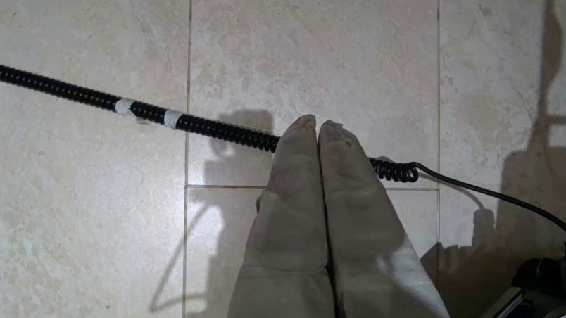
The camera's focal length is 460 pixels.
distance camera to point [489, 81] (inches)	24.4
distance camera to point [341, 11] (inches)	24.4
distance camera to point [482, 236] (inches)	23.9
